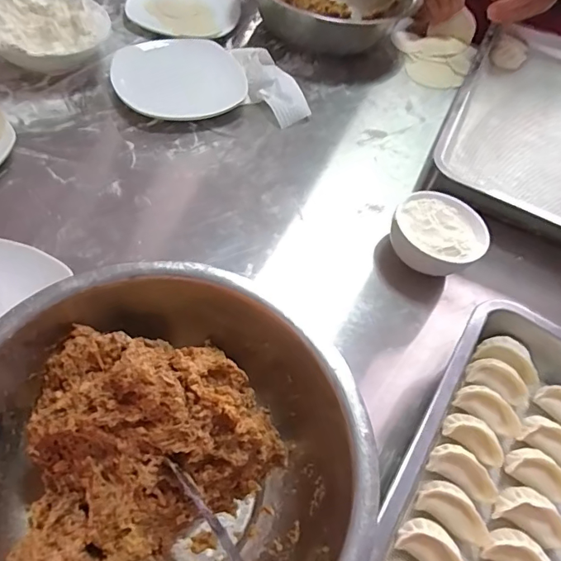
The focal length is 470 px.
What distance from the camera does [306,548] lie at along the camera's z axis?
12.23 inches

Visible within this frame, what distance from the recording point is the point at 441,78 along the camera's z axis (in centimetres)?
76.8

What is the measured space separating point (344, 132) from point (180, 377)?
1.512 ft

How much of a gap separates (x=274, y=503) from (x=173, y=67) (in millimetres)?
535

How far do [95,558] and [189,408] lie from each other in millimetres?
113

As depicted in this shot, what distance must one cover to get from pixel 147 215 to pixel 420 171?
36.4 centimetres

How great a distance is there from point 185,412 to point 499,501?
0.260 metres

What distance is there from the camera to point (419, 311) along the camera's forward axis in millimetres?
507

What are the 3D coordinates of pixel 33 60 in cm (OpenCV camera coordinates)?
(-30.9, -27.3, 55.0)

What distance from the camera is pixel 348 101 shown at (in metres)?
0.705

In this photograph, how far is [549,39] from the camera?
33.49 inches

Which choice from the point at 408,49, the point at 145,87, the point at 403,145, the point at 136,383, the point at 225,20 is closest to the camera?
the point at 136,383

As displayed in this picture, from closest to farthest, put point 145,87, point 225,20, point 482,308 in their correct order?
point 482,308 → point 145,87 → point 225,20

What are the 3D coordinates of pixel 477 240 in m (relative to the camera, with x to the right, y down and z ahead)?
(0.200, -0.042, 0.511)

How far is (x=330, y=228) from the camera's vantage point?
56.2 cm

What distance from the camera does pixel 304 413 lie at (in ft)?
1.228

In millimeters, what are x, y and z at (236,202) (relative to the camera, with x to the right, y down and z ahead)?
(-55, -92, 548)

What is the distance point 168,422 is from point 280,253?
0.266 metres

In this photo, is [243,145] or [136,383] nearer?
[136,383]

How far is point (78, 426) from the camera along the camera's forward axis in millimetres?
284

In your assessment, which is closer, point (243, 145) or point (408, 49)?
point (243, 145)

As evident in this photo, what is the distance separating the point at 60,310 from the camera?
0.344 m

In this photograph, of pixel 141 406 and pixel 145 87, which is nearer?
pixel 141 406
